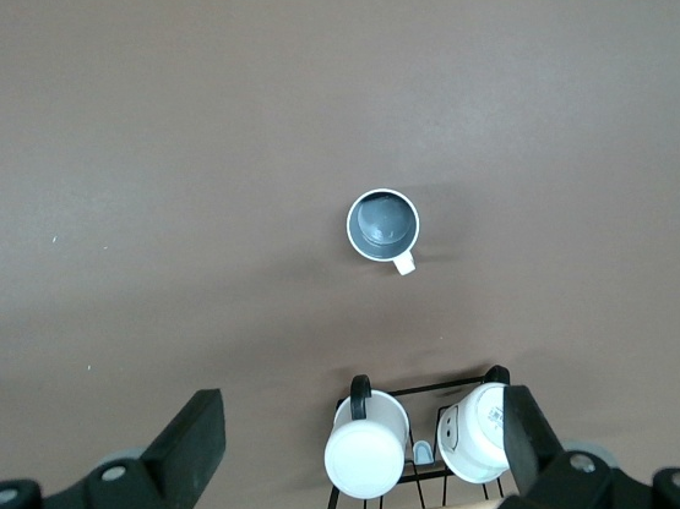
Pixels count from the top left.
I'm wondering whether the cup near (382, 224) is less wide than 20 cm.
Yes.
